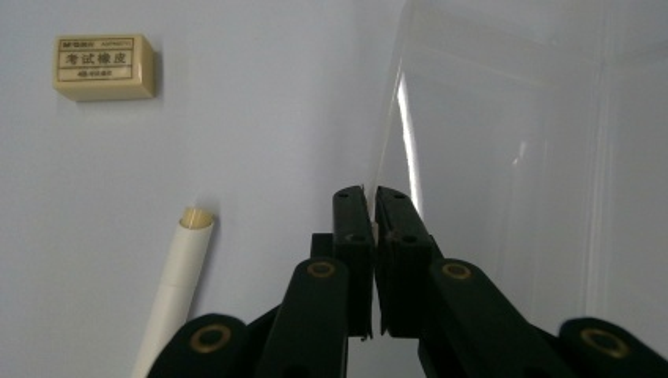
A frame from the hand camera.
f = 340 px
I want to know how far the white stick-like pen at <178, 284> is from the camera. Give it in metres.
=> Maybe 0.123 m.
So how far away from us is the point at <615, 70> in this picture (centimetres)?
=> I'd estimate 16.0 cm.
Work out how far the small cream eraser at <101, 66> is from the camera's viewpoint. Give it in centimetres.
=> Roughly 13.1 cm from the viewpoint.
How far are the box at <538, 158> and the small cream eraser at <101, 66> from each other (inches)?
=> Just about 6.8 in.
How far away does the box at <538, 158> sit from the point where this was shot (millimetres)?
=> It's 132 mm away.
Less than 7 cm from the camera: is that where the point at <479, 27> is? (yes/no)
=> no
